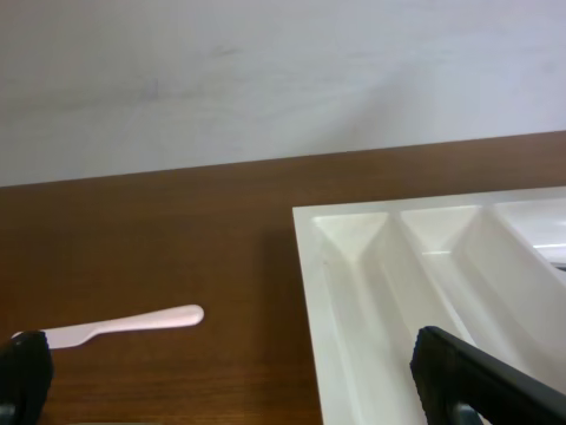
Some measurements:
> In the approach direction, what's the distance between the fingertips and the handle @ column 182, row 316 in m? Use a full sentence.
For the fingertips to be even with the handle @ column 182, row 316, the arm must advance 0.187 metres.
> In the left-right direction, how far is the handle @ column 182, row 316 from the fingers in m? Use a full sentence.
Measured left/right from the fingertips, the handle @ column 182, row 316 sits 0.046 metres left.
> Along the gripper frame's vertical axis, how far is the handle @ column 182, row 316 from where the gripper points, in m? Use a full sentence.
The up/down move of the end effector in its own frame that lines it up with the handle @ column 182, row 316 is 0.154 metres down.
